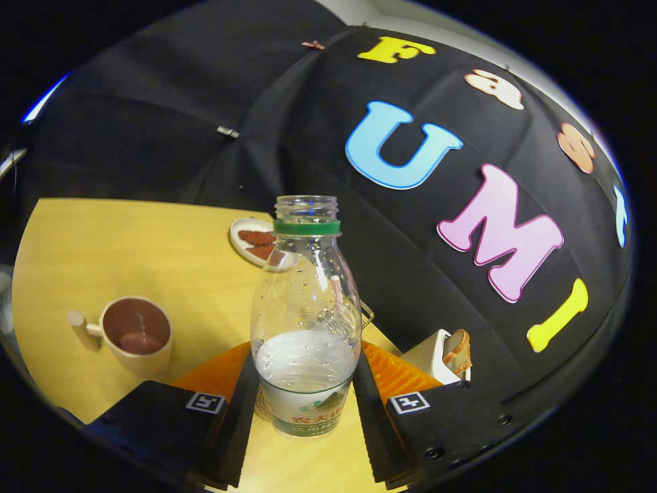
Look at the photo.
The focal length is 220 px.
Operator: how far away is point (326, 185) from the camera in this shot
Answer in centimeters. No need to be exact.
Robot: 69
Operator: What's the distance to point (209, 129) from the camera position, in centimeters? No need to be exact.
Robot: 73
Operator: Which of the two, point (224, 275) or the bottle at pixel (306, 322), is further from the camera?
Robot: point (224, 275)
